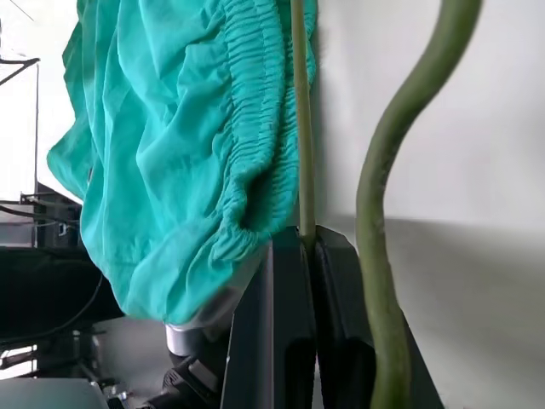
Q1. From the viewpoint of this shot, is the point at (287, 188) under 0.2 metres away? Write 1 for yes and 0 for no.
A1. 1

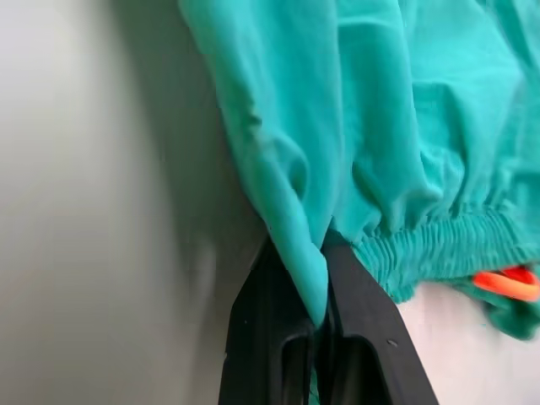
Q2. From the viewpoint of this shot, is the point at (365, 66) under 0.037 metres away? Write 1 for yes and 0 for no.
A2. 0

